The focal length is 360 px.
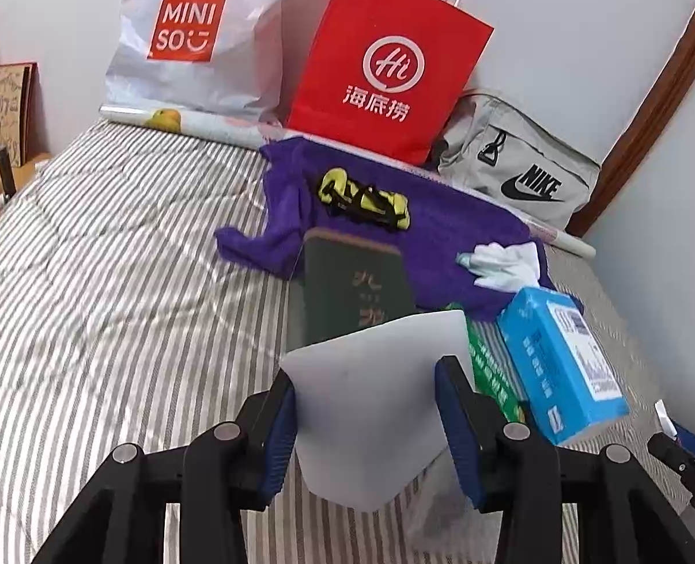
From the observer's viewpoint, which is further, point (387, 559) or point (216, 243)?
point (216, 243)

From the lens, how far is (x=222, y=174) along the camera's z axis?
37.4 cm

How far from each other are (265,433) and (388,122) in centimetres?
49.6

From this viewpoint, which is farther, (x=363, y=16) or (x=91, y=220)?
(x=363, y=16)

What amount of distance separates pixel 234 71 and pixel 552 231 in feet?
1.91

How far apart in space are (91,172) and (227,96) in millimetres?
193

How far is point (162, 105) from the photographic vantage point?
1.220 ft

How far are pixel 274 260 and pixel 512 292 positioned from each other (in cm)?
23.9

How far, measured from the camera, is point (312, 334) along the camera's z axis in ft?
0.63

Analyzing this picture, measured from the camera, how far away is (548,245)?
588 mm

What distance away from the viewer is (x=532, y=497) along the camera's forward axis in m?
0.05

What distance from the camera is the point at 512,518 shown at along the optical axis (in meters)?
0.05

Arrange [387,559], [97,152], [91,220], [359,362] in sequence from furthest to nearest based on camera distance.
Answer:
[97,152], [91,220], [387,559], [359,362]

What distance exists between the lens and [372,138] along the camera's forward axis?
0.50 metres

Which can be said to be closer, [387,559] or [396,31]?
[387,559]

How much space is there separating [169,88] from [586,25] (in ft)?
2.38

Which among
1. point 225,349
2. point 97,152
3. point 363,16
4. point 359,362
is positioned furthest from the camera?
point 363,16

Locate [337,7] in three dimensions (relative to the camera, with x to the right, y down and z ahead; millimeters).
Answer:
(-19, -354, 358)

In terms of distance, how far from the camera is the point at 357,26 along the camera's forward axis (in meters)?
0.38

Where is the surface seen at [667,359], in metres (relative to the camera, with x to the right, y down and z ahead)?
(0.646, 0.165, 0.486)

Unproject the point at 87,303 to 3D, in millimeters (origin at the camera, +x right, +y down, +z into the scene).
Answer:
(-193, 16, 211)

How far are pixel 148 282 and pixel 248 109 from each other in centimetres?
28.5

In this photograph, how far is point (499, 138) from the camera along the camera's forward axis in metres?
0.50
